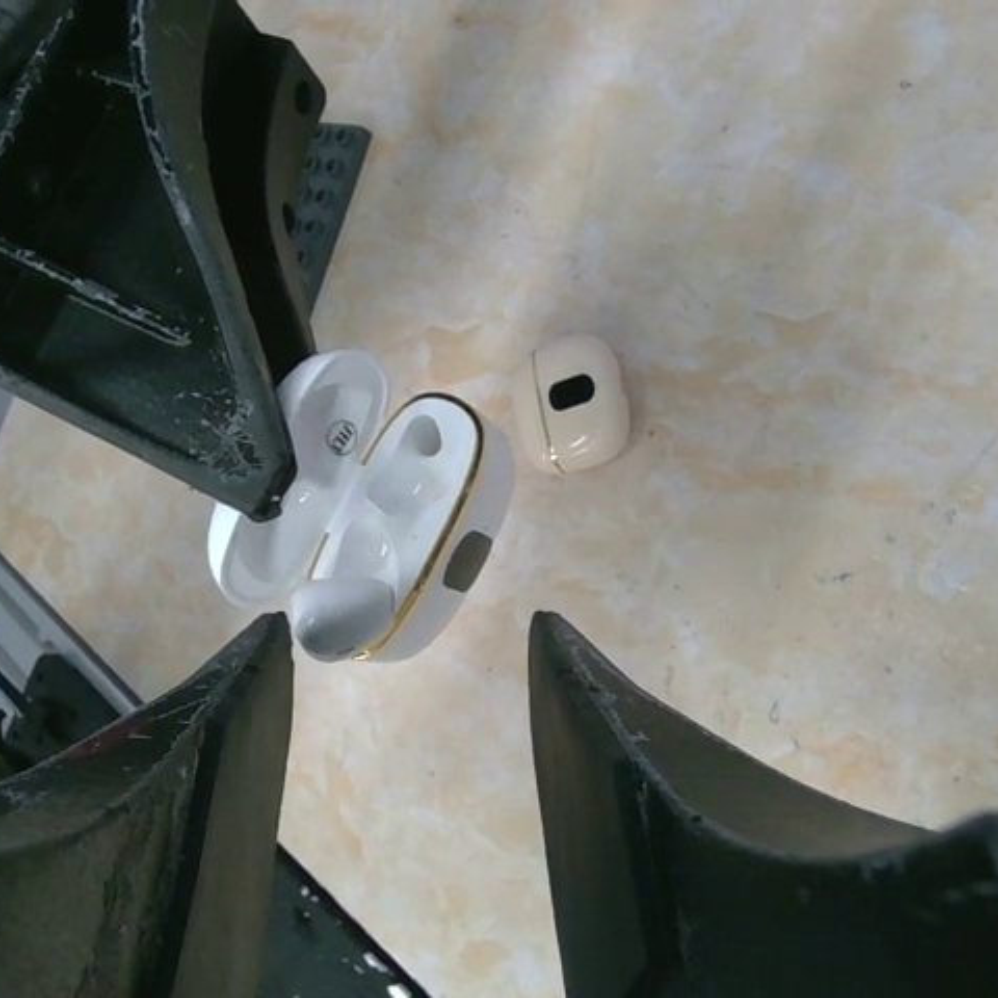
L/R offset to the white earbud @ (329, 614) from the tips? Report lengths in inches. Compared with the fingertips, the white earbud @ (329, 614) sits off to the side by 0.6 in left.
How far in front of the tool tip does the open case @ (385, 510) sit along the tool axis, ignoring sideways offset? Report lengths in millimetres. Along the tool axis, the open case @ (385, 510) sits beyond the tool tip by 30 mm.
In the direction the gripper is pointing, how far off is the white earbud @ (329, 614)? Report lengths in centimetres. The forward distance from the fingertips along the approach axis to the white earbud @ (329, 614) is 0.8 cm.
